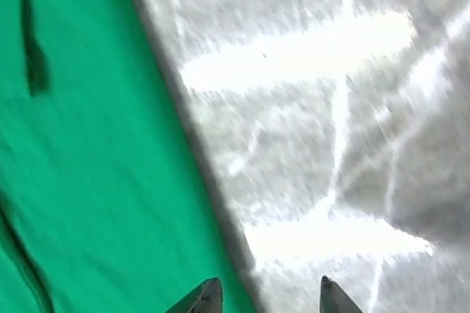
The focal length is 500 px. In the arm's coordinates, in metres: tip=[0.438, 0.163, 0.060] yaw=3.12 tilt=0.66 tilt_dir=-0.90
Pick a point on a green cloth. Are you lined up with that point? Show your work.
Green cloth: pixel (37, 176)
Going straight down, the gripper lands at: (325, 240)
Offset right in the picture ≈ -0.149 m
Offset up in the picture ≈ 0.008 m
Picture right, in the arm's axes = (cos(yaw), sin(yaw)) = (cos(3.12), sin(3.12)) = (-1.000, 0.022)
Picture up, in the arm's axes = (-sin(yaw), cos(yaw)) = (-0.022, -1.000)
Move = offset right × picture right + offset up × picture up = -0.149 × (-1.000, 0.022) + 0.008 × (-0.022, -1.000) = (0.149, -0.011) m
Goal = tip + move = (0.438, 0.163) + (0.149, -0.011) = (0.587, 0.152) m
Distance to move = √(0.149² + (-0.011)²) = 0.149 m
Lined up (within 0.02 m)? 0.149 ≥ 0.02, so no
